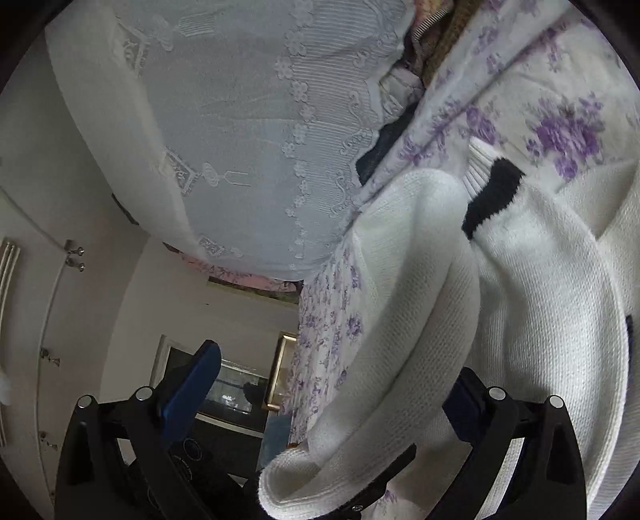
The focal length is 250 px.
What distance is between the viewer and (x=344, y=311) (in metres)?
0.490

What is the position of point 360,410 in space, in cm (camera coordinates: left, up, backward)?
(-1.5, -5.4, -8.6)

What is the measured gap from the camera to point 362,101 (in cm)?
34.5

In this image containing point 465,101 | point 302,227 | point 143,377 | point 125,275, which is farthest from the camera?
point 125,275

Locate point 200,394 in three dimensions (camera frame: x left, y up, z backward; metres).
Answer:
(0.049, -0.049, -0.083)

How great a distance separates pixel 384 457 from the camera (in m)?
0.072

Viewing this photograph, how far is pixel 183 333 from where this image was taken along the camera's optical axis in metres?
1.762

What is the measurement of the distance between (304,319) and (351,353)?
0.758 m

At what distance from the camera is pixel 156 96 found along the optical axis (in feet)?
1.210

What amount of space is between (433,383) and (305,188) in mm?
609

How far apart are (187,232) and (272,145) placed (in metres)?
0.662

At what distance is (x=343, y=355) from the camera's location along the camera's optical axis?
1.406ft

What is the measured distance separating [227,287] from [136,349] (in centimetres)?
104.0

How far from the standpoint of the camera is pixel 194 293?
1872 mm

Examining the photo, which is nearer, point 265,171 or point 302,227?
point 265,171

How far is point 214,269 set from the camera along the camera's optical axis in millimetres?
1769

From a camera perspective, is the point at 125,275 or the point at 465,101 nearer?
the point at 465,101
